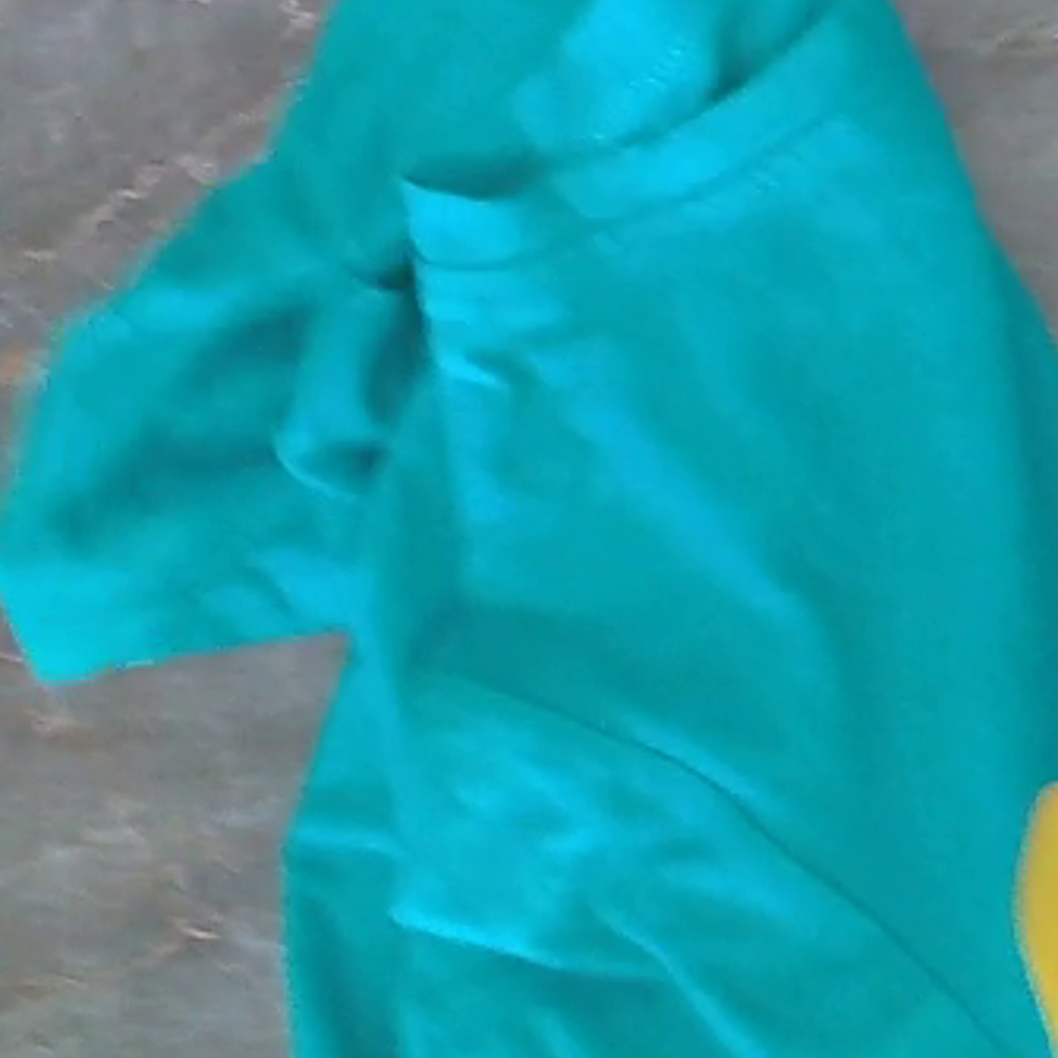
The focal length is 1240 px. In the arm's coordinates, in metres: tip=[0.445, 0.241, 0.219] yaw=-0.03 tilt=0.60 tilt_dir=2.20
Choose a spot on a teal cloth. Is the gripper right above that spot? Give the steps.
Teal cloth: pixel (602, 366)
Where the gripper would land: (788, 571)
Gap right in the image: about -0.035 m
Gap up in the image: about 0.040 m
Image right, in the arm's axes = (cos(yaw), sin(yaw)) = (cos(-0.03), sin(-0.03)) = (1.000, -0.030)
Image up, in the arm's axes = (-sin(yaw), cos(yaw)) = (0.030, 1.000)
Move = gap right * image right + gap up * image up = -0.035 * (1.000, -0.030) + 0.040 * (0.030, 1.000) = (-0.034, 0.041) m
Target = tip + move = (0.445, 0.241) + (-0.034, 0.041) = (0.411, 0.282) m
Length of the move = sqrt((-0.034)^2 + 0.041^2) = 0.053 m
Lined up (within 0.02 m)? 0.053 >= 0.02, so no
